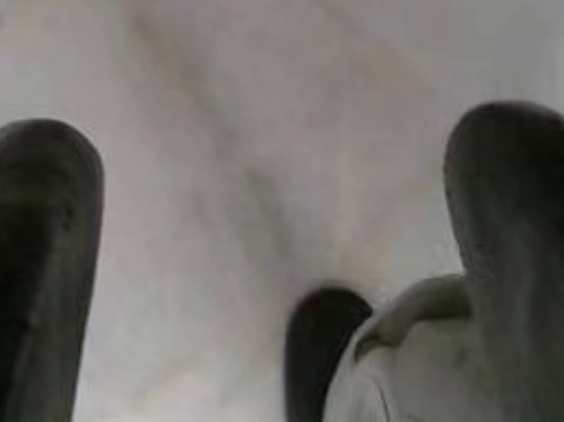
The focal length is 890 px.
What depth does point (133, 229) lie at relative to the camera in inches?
24.65

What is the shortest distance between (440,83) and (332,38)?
0.087 metres

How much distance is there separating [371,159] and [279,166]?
6.6 cm

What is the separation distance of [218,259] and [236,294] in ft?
0.089

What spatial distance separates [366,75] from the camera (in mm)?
644

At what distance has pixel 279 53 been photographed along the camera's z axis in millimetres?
637

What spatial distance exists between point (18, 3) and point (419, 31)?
294 millimetres

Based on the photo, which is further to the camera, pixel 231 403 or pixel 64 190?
pixel 231 403

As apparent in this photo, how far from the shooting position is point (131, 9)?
0.625m

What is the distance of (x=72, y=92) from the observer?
0.621m

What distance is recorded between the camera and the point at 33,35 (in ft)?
2.028

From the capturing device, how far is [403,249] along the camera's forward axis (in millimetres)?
646

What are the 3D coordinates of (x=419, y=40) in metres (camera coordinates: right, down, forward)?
(0.101, -0.127, 0.649)

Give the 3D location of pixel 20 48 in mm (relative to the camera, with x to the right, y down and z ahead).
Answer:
(-188, -117, 617)

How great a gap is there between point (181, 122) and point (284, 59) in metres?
0.088

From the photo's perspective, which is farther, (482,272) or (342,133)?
(342,133)

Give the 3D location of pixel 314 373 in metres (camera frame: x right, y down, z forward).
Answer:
(0.021, 0.106, 0.609)

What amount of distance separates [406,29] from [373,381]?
34.8 cm

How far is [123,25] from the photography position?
0.625 metres

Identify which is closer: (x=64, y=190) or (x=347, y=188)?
(x=64, y=190)

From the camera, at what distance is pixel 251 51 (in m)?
0.635
